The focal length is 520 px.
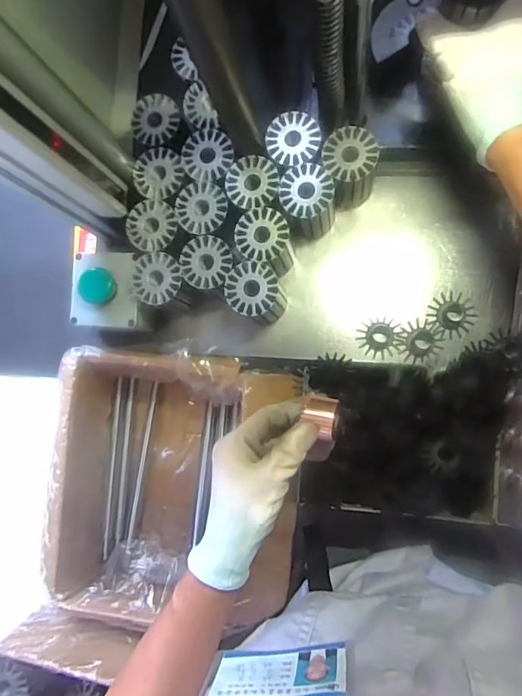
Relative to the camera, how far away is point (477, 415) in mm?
517

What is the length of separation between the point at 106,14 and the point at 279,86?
0.211 metres

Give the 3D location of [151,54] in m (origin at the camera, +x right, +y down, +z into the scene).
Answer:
(-0.129, -0.345, 0.611)

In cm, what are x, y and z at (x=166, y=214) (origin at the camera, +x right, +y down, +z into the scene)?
(-9.4, -13.2, 51.5)

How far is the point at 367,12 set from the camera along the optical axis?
1.221ft

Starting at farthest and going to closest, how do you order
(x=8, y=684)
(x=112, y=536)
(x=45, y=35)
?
(x=112, y=536), (x=8, y=684), (x=45, y=35)

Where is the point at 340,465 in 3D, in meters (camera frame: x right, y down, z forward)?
(0.087, 0.130, 0.572)

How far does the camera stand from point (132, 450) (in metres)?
0.691

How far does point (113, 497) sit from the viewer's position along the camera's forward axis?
67.9 cm

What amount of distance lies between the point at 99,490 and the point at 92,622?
14.8cm

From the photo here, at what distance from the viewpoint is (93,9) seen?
56.1 centimetres

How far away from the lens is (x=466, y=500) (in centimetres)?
56.2

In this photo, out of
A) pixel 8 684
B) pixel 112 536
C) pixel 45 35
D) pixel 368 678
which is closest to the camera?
pixel 368 678

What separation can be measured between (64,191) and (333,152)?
0.248 metres

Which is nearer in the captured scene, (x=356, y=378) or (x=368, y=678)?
(x=368, y=678)

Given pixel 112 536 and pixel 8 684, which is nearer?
pixel 8 684

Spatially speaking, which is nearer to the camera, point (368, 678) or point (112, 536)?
point (368, 678)

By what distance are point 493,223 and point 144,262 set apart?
363 mm

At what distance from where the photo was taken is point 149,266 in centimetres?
51.8

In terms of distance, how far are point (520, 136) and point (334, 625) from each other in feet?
1.297

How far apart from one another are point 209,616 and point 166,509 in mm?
283

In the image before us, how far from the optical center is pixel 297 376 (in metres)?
0.597

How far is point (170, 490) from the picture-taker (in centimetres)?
68.8
